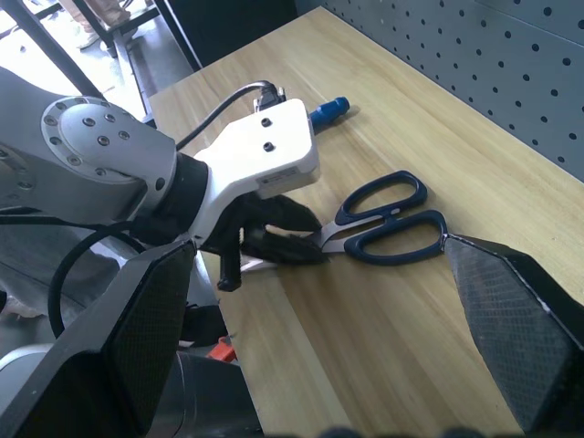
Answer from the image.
Range to the handles near x=384, y=228? A rough figure will do. Answer in a sentence. -> The handles near x=384, y=228 lies at roughly 28 centimeters from the camera.
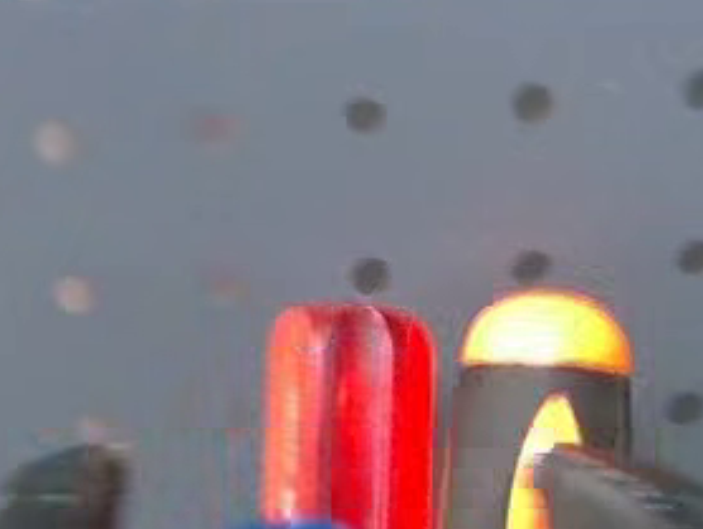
Range to the red screwdriver near x=330, y=441? A rough figure will do. Answer in a sentence. -> The red screwdriver near x=330, y=441 lies at roughly 12 centimeters from the camera.
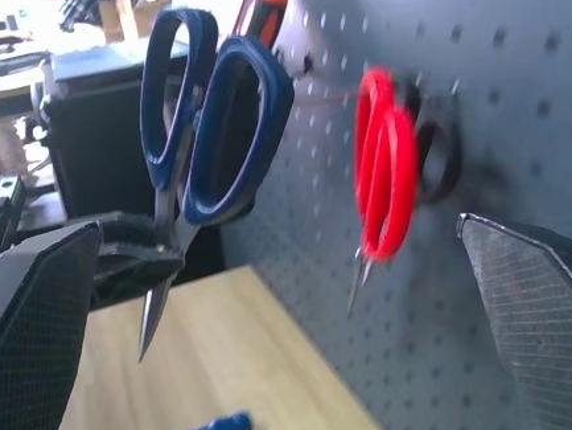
Range to the surface at x=357, y=54? A rough figure will do. Answer in a sentence. -> The surface at x=357, y=54 lies at roughly 32 centimeters from the camera.
